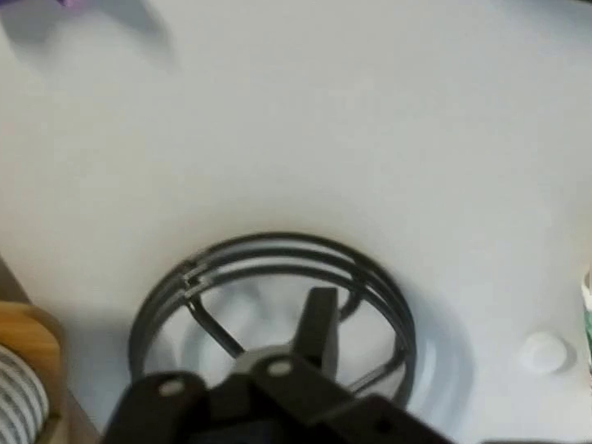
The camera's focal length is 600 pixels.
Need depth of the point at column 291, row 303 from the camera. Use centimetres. 34.4 centimeters
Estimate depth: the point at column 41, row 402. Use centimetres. 33.0 centimeters
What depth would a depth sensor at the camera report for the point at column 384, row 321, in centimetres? 35.0 centimeters
